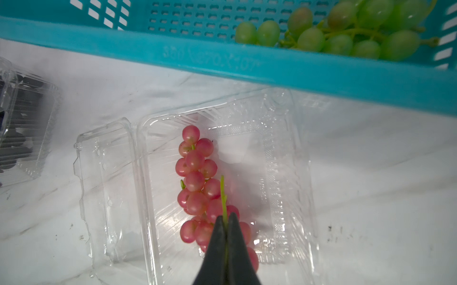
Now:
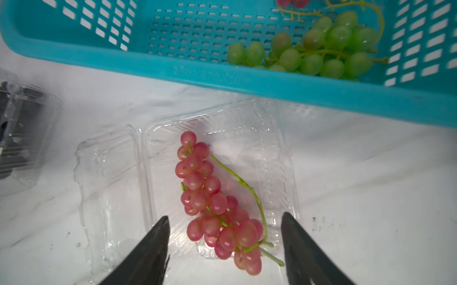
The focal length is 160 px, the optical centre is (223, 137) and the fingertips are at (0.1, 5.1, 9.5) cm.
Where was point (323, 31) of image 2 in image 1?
[354, 5]
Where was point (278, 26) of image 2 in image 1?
[296, 3]
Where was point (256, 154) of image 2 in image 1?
[265, 152]
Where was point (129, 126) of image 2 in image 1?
[125, 120]
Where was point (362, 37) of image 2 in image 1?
[407, 11]
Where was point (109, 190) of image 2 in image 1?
[109, 184]
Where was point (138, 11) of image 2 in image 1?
out of view
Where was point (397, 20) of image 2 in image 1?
out of view
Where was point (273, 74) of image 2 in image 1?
[288, 54]
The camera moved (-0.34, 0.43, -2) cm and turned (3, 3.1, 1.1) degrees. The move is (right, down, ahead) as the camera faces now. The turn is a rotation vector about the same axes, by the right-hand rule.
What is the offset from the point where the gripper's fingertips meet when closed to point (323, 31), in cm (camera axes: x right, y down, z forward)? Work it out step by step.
Match in image 1: (354, 5)
Lens distortion: small, but non-square pixels can throw off triangulation
Estimated depth ≈ 15.2 cm
Right of the camera ≈ 9.5 cm
Down from the camera ≈ -9.4 cm
From the fingertips = (right, down, depth) - fingertips = (9.5, -9.4, 15.2) - (0.1, 5.1, 9.5) = (9.4, -14.5, 5.7) cm
Would the fingertips close on that exact spot? no
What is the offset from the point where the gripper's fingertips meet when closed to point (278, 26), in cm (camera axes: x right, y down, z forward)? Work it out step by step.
Match in image 1: (296, 3)
Lens distortion: small
With the camera's turn undone = (296, 3) rotated by (-3, -3.1, -1.1) degrees = (281, 18)
Shift in y = 18 - 26 = -8 px, too small to triangulate
Estimated depth ≈ 18.6 cm
Right of the camera ≈ 6.4 cm
Down from the camera ≈ -12.0 cm
From the fingertips = (right, down, depth) - fingertips = (6.4, -12.0, 18.6) - (0.1, 5.1, 9.5) = (6.3, -17.1, 9.1) cm
Would the fingertips close on that exact spot? no
